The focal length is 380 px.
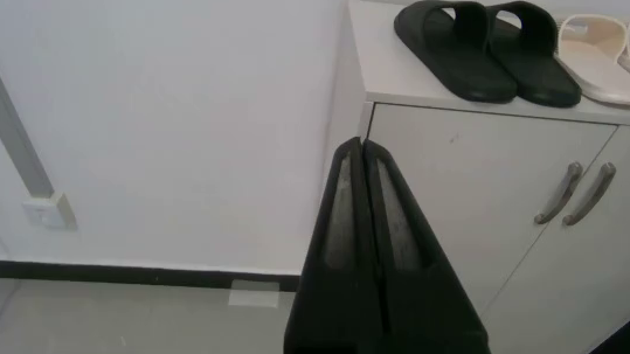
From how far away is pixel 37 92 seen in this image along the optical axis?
541 millimetres

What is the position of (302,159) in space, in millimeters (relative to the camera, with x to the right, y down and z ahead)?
(-21, -29, 620)

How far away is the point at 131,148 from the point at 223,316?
39.9cm

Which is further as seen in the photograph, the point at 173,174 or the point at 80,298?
the point at 80,298

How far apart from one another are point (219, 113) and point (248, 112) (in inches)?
1.70

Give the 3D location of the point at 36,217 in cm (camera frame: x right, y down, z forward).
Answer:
(-48.3, 7.1, 67.7)

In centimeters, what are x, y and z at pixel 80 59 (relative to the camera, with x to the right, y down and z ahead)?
(-31.1, -15.7, 50.9)

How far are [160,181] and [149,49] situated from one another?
0.23 meters

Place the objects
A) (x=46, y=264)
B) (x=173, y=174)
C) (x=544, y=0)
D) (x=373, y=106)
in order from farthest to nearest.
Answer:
(x=46, y=264), (x=173, y=174), (x=544, y=0), (x=373, y=106)

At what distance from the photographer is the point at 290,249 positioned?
2.539 feet

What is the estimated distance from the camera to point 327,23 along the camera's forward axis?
481 millimetres

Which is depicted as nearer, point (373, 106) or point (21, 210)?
point (373, 106)

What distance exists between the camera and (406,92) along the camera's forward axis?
0.27 meters

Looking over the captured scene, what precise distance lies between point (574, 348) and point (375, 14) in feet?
1.91

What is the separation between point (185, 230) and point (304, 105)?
0.35 m

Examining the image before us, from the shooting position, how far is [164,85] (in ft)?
1.75

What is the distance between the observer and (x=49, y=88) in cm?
53.7

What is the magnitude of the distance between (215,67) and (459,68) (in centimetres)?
34.2

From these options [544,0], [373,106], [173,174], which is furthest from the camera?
[173,174]

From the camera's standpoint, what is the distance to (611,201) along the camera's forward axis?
362mm

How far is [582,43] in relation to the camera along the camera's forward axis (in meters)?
0.38

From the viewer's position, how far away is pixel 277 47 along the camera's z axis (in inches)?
19.78

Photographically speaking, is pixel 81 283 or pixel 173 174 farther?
pixel 81 283
